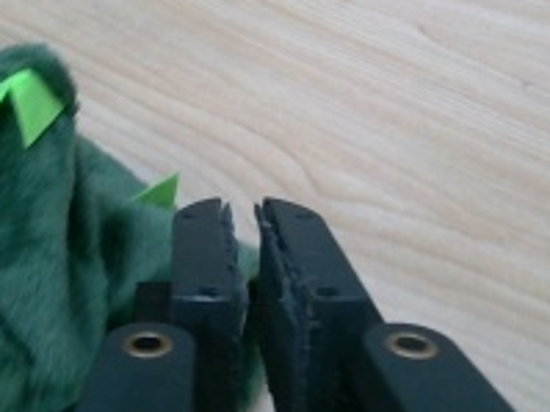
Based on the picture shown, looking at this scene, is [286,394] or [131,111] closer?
[286,394]

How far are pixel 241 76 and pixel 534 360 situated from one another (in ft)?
0.566

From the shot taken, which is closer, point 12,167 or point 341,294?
point 341,294

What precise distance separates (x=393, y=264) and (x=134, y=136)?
12.8 centimetres

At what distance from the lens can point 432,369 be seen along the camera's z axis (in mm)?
67

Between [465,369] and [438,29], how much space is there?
0.848ft

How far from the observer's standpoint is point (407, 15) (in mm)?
307

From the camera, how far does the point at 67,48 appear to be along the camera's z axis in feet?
1.034

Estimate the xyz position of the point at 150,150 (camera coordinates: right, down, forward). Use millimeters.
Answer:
(-56, -25, 263)

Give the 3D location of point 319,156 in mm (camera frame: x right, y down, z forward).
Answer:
(17, -21, 254)

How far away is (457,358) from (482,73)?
0.231 metres

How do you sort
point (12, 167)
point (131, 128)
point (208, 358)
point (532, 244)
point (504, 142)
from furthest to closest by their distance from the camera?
point (131, 128) > point (504, 142) > point (532, 244) > point (12, 167) > point (208, 358)

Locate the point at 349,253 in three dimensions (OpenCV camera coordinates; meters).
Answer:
(0.026, 0.017, 0.224)

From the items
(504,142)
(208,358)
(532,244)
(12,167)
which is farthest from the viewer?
(504,142)

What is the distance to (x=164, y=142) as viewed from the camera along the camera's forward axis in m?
0.266

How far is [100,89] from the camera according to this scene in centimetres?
29.2

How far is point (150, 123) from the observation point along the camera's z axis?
274 mm

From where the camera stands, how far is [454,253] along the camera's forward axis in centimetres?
22.2

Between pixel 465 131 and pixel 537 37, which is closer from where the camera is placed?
pixel 465 131

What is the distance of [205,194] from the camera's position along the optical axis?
24.5cm

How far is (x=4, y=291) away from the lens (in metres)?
0.140

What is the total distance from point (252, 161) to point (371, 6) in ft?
0.381

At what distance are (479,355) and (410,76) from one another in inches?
5.23
